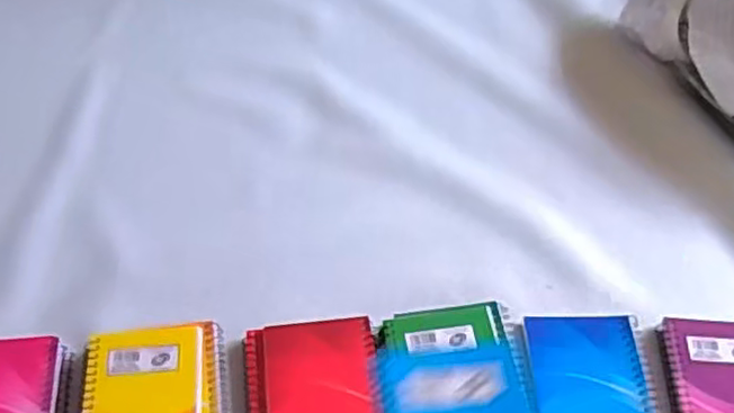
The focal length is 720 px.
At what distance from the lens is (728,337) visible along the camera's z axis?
56.2 centimetres

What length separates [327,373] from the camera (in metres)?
0.52

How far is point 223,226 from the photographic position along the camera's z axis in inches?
23.80

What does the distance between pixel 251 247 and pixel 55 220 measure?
17.1 cm

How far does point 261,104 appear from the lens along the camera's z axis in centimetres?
67.9

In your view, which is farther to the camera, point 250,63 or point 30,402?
point 250,63

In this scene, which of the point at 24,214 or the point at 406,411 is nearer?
the point at 406,411

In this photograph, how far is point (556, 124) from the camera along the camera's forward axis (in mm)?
682

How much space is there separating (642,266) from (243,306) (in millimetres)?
325

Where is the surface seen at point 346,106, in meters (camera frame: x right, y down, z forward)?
(-0.021, -0.094, 0.685)

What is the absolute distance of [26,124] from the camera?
654 mm

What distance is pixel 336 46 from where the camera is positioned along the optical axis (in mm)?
734

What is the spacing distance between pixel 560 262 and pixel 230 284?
27.1 cm

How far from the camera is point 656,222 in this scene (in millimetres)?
626

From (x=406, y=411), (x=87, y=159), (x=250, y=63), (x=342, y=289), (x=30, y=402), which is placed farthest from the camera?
(x=250, y=63)

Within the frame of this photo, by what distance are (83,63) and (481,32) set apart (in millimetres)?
406

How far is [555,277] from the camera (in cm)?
59.9

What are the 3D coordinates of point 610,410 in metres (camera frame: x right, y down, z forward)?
(0.174, 0.147, 0.529)

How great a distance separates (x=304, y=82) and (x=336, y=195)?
0.14 metres

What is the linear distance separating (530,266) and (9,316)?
1.383ft

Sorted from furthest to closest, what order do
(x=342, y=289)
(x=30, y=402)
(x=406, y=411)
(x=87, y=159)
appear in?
(x=87, y=159), (x=342, y=289), (x=30, y=402), (x=406, y=411)

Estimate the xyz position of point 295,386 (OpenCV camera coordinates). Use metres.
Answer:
(-0.052, 0.129, 0.510)

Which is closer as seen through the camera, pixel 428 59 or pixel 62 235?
pixel 62 235
